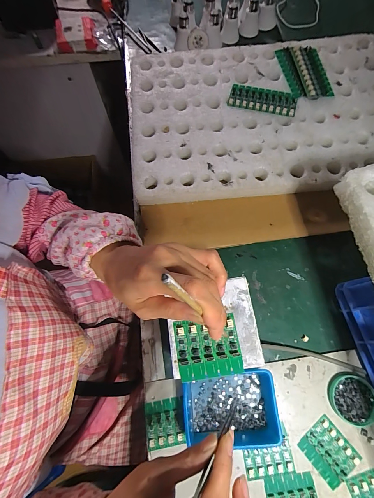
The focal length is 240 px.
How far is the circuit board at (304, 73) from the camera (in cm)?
52.9
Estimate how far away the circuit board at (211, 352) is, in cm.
27.1
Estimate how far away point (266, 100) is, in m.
0.51
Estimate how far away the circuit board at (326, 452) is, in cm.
35.5
